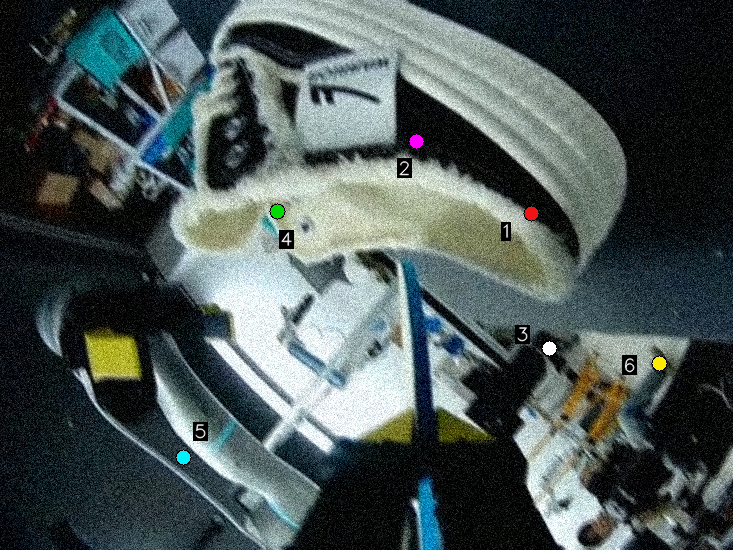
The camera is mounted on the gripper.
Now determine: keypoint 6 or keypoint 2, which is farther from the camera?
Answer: keypoint 6
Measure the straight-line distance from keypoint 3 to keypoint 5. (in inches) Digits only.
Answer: 153.8
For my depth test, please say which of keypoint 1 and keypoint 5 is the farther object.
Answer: keypoint 5
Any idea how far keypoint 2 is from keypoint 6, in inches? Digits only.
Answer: 86.0
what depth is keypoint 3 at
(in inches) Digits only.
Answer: 106.9
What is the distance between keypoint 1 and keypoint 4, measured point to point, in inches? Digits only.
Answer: 5.4
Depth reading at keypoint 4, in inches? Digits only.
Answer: 6.6
